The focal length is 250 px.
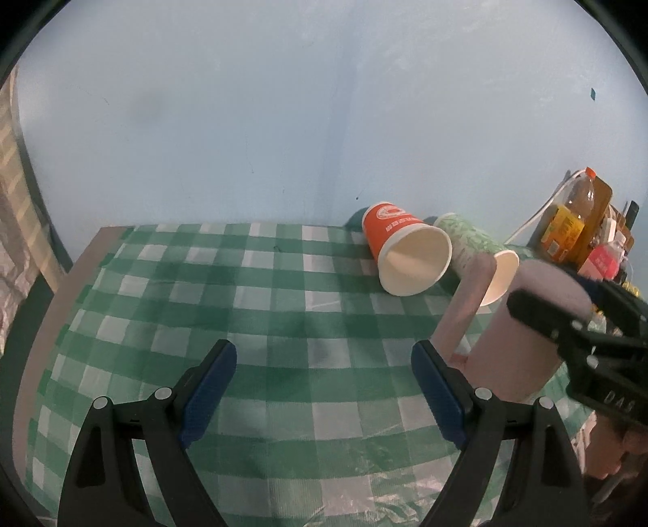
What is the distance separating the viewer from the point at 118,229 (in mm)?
273

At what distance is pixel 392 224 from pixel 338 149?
117 millimetres

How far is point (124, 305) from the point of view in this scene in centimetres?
19.2

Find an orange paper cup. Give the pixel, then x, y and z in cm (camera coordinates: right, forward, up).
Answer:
(405,251), at (10.7, 30.7, 2.7)

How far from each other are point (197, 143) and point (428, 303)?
331mm

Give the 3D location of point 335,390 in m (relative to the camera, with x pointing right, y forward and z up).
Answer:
(0.010, 0.178, -0.091)

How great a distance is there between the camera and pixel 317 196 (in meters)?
0.320

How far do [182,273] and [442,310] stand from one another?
293mm

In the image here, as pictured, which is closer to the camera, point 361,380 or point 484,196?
point 361,380

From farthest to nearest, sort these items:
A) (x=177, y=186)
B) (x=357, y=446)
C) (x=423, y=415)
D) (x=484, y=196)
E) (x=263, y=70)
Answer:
1. (x=484, y=196)
2. (x=177, y=186)
3. (x=263, y=70)
4. (x=423, y=415)
5. (x=357, y=446)

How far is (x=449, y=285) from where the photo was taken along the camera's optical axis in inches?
11.62

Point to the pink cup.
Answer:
(527,337)

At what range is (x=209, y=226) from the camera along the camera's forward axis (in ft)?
1.008

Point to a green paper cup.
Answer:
(477, 248)

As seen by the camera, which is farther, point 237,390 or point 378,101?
point 378,101

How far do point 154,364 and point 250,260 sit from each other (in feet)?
0.501

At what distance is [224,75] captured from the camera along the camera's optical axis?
0.192 metres

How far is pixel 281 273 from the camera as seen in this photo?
0.265 meters

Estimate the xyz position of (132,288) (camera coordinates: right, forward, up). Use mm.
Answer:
(-203, 209, -16)

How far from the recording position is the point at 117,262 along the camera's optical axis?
22.9cm
